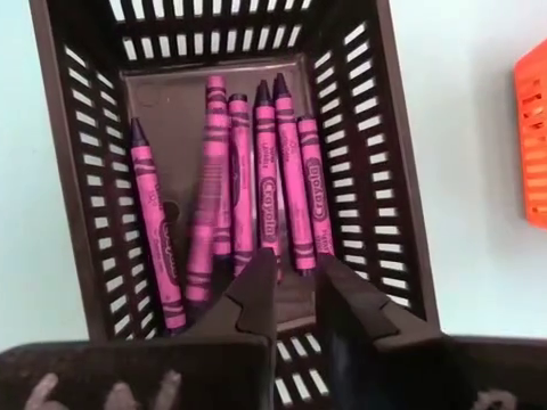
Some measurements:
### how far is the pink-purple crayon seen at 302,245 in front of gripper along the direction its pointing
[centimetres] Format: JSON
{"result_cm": 4.3}

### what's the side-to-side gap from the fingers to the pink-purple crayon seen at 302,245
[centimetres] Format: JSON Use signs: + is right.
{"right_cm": 0.6}

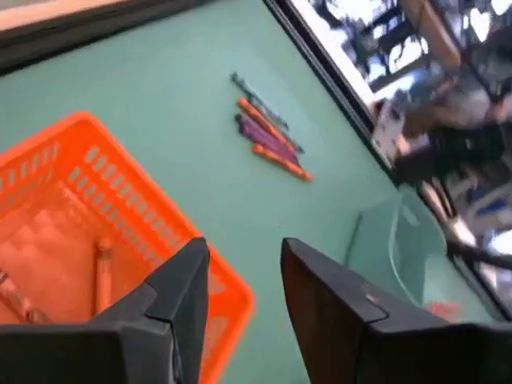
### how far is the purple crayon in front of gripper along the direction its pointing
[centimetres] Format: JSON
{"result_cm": 25.9}

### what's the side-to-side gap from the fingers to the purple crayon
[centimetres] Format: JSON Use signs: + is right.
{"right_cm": 2.8}

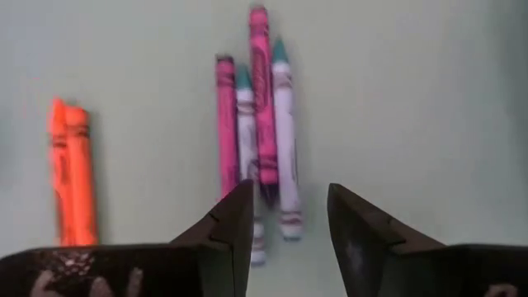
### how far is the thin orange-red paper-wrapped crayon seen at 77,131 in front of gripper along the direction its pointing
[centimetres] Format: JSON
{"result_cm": 2.5}

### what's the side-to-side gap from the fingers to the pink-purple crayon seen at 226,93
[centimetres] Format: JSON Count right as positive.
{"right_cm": -2.9}

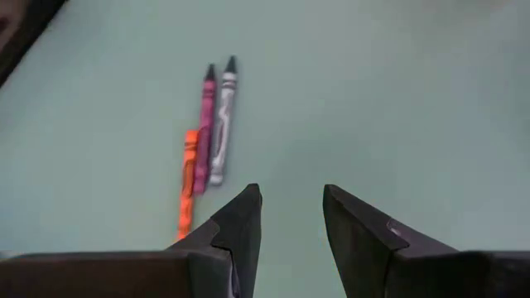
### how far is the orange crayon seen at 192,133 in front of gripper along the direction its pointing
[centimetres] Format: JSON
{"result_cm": 8.7}

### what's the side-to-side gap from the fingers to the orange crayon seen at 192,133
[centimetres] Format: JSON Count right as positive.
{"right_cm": -6.4}

